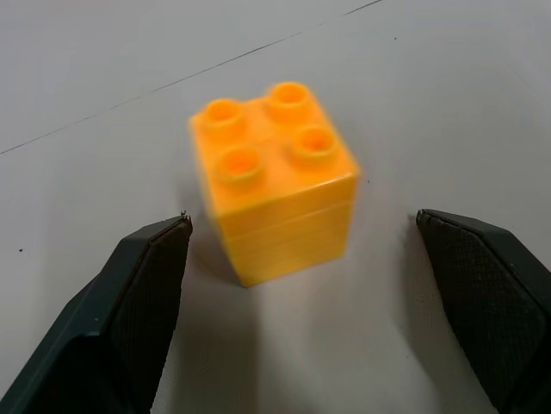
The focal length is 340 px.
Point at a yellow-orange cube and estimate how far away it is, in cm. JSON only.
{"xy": [274, 180], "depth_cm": 7.3}
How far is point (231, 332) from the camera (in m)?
0.088
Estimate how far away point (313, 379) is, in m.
0.081
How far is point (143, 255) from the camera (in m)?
0.069
